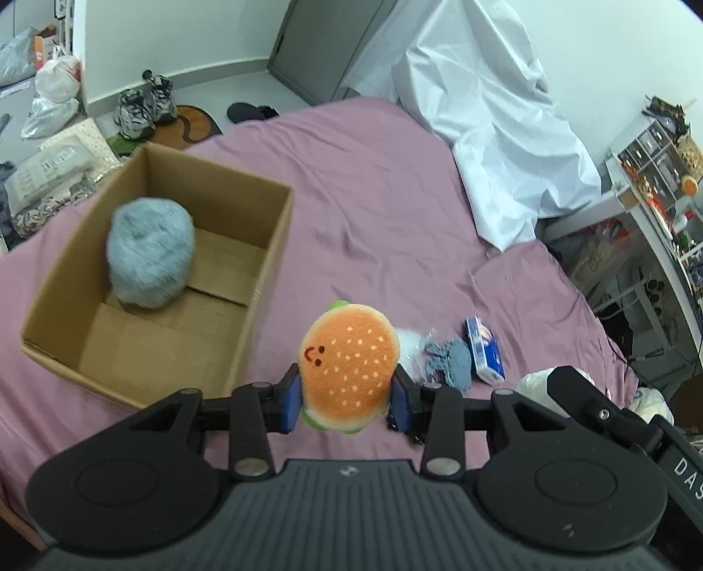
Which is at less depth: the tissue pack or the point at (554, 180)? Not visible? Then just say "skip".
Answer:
tissue pack
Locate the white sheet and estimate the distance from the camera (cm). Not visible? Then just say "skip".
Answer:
(497, 145), 60.9 centimetres
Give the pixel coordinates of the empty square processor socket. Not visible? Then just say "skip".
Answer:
skip
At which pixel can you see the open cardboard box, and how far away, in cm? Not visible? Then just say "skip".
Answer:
(264, 272), 21.4 centimetres
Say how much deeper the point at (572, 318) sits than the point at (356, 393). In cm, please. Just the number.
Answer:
36.2
